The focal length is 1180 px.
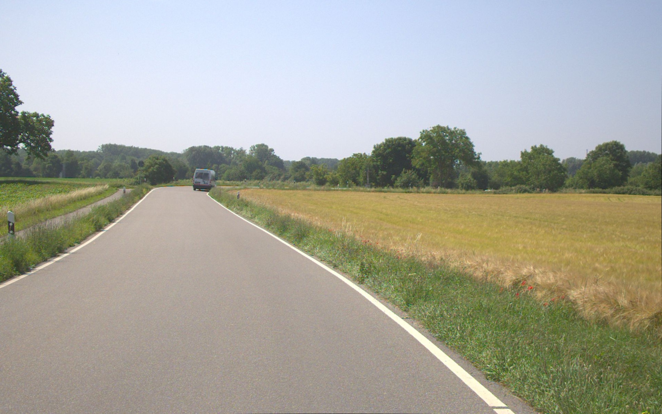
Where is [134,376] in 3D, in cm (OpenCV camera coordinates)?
(-163, 145, 994)

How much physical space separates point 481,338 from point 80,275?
11.4m

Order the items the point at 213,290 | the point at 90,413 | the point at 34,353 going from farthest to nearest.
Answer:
the point at 213,290 → the point at 34,353 → the point at 90,413

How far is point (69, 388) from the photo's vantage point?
31.2ft

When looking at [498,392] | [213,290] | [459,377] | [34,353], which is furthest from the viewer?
[213,290]

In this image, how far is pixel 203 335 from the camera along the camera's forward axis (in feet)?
41.9

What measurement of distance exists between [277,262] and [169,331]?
12431 millimetres

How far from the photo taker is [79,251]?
28165 mm

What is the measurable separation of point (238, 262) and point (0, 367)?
14.5 m

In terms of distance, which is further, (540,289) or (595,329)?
(540,289)

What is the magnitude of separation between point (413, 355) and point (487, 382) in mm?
1645

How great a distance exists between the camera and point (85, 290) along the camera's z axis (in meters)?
18.5

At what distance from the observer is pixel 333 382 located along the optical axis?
32.0 feet

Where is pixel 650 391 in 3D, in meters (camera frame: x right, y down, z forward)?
(2.40, 1.40, 8.81)

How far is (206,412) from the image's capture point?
831 cm

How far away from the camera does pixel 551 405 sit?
8.24 m

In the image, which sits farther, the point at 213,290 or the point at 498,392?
the point at 213,290

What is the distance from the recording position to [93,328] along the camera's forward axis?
13469mm

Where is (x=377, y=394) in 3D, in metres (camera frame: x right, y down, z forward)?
(0.37, 1.45, 8.98)

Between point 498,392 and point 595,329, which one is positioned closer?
point 498,392

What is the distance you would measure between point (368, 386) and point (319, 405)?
87 centimetres

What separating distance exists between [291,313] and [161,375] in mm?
5266

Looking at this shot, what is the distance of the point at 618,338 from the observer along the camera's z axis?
1134 cm
